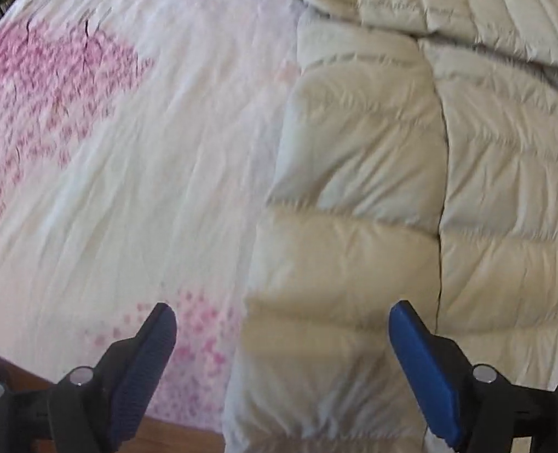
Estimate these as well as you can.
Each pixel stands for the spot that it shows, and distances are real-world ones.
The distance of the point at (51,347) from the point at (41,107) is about 154mm.
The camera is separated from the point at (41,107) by 176mm.
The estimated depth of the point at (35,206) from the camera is 157mm.
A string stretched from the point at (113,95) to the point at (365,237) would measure 170mm.
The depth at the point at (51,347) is 137mm.
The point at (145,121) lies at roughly 176mm from the camera.
